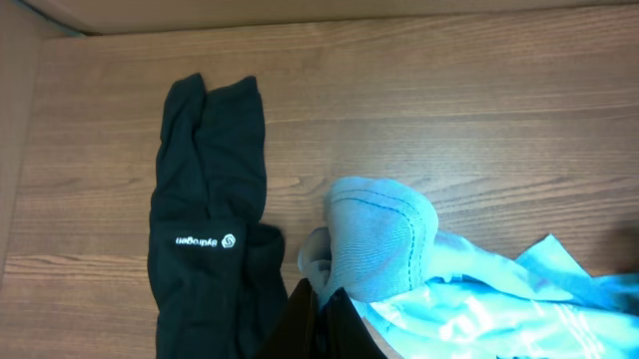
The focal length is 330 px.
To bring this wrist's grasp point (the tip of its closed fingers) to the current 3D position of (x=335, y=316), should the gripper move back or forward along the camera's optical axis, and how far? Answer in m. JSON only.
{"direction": "back", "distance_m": 0.025}

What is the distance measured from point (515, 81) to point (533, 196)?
171 millimetres

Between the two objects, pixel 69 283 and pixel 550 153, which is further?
pixel 69 283

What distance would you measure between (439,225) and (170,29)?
54.1cm

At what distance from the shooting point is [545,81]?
0.47 m

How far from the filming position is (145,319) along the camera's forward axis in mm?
469

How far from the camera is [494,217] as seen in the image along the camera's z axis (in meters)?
0.44

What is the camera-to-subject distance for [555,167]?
0.45 metres

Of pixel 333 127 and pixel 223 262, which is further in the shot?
pixel 333 127

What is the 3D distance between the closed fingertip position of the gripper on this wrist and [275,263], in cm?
36.6

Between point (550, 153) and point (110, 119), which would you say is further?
point (110, 119)

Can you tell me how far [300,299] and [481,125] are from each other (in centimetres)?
46.7

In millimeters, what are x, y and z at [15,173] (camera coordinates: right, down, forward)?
(-501, -12, 527)

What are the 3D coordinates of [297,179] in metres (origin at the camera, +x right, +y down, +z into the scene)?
(-0.035, -0.002, 0.482)

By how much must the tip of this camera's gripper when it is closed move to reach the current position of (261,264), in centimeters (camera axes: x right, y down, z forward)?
(-8.0, 8.0, 34.1)

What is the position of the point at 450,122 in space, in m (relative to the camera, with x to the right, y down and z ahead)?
(0.189, -0.085, 0.471)

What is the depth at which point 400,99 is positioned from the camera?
19.11 inches

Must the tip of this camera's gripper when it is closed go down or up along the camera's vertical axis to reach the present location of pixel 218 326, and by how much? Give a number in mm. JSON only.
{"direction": "down", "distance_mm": 156}

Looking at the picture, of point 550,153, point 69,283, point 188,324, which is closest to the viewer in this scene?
point 188,324

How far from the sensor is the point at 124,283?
0.48 meters

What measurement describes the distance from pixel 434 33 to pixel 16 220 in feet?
2.39

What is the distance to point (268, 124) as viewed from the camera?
0.50m

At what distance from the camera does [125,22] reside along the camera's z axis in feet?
1.76

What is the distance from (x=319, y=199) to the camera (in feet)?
1.55

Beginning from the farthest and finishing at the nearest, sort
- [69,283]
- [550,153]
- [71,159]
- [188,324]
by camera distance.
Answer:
[71,159], [69,283], [550,153], [188,324]

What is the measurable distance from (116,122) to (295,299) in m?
0.57

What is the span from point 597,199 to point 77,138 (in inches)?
31.06
